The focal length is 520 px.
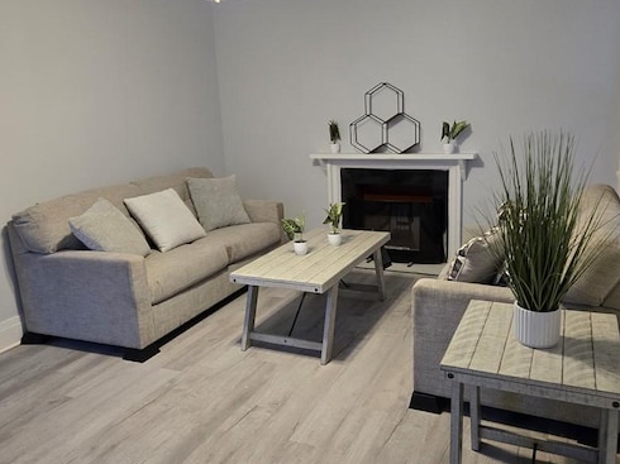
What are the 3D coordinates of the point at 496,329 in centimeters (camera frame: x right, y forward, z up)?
(65, 179, -34)

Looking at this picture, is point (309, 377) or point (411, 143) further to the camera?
point (411, 143)

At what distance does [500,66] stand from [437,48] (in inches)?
21.3

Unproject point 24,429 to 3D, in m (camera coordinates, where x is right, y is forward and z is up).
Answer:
(-1.31, 2.53, -0.91)

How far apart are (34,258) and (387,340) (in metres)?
2.21

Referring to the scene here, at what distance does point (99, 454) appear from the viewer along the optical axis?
7.57ft

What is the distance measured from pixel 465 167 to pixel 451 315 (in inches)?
91.5

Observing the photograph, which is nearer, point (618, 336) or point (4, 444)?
point (618, 336)

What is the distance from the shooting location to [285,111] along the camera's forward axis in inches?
194

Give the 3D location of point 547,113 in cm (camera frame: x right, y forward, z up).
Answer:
(186, 390, 93)

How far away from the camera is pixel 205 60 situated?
4954 mm

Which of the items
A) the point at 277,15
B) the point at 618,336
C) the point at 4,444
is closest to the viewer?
the point at 618,336

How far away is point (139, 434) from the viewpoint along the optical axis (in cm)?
243

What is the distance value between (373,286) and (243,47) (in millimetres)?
2656

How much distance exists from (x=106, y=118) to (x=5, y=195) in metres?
0.98

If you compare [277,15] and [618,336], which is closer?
[618,336]

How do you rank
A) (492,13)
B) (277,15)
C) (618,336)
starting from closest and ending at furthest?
(618,336), (492,13), (277,15)

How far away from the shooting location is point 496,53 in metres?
3.99

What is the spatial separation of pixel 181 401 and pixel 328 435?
0.80 meters

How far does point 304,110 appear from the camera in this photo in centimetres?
484

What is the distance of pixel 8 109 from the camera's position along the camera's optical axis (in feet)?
10.8

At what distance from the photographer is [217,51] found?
5.07 m

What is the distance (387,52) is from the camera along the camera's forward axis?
4.36 meters
